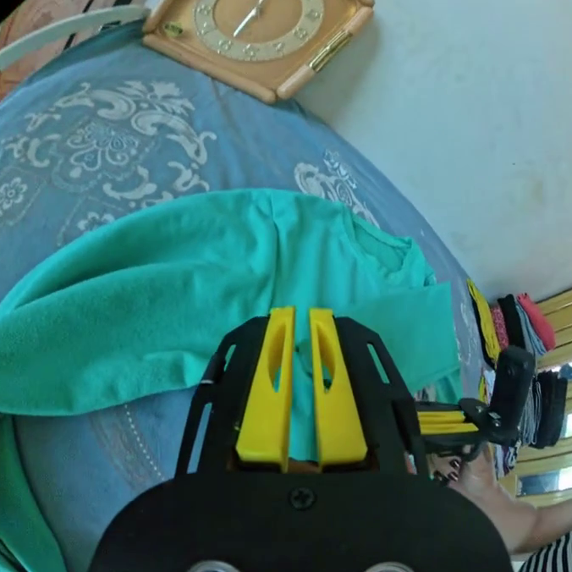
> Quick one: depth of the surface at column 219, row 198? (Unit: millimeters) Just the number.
268
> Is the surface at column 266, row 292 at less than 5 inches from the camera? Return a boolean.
false
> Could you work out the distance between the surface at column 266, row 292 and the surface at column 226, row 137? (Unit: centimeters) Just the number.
28.4
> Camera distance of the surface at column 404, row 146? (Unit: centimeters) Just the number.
68.8
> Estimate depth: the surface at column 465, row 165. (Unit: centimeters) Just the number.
67.9
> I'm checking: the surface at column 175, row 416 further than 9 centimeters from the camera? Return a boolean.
true
